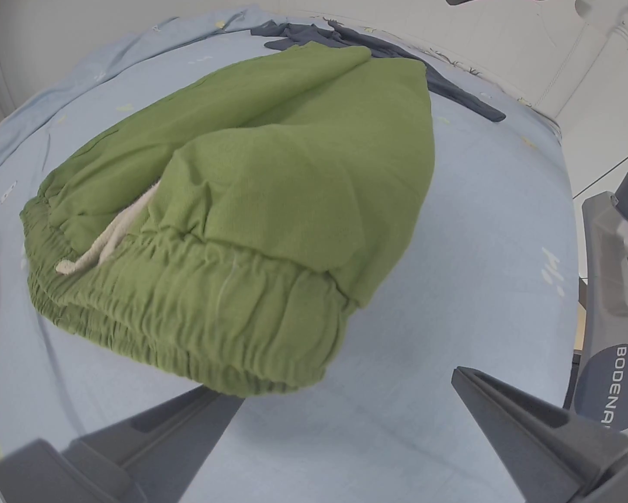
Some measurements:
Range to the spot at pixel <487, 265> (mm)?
132 mm or so.
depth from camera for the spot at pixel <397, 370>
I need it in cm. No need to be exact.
It's 10 cm away.
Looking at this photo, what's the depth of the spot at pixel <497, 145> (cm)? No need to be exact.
Around 24 cm.
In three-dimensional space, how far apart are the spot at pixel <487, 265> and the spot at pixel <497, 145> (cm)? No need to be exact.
Best guess: 24 cm.
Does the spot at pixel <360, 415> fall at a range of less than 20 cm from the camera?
yes
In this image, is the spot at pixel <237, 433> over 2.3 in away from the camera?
yes
